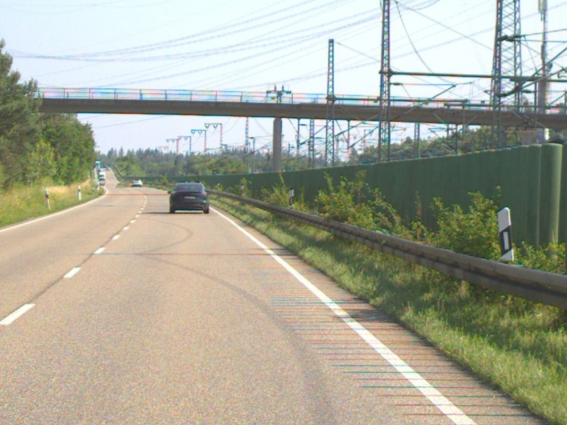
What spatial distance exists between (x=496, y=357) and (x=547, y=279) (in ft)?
12.0

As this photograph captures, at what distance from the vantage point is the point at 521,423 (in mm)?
14605

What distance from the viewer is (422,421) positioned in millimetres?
14637

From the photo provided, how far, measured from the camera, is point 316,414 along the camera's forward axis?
15002mm

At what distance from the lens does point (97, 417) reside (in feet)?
48.1

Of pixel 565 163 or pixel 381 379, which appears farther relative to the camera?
pixel 565 163

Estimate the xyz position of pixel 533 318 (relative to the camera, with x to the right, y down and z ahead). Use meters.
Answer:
(2.50, 1.06, 23.07)

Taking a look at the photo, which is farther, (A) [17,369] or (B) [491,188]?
(B) [491,188]

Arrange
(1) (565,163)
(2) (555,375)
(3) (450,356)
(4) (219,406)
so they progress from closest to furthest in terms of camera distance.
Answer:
(4) (219,406) → (2) (555,375) → (3) (450,356) → (1) (565,163)

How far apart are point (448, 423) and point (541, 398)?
1354 mm

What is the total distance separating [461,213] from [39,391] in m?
13.1

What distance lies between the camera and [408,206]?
40.4 metres

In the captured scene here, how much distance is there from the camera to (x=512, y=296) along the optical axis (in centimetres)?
2587

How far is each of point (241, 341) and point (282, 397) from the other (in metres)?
5.40

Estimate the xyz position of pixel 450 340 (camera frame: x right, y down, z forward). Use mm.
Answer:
(1547, 1175, 21226)

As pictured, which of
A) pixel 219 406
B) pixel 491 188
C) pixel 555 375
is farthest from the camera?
pixel 491 188

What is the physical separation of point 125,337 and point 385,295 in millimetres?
8067

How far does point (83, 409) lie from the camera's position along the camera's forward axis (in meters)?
15.2

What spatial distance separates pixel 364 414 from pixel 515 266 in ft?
29.3

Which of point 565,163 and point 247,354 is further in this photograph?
point 565,163

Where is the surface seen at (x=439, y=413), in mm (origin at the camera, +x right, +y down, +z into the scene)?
(1027, 1317, 15160)

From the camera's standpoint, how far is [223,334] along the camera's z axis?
2255cm

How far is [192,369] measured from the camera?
18.5m
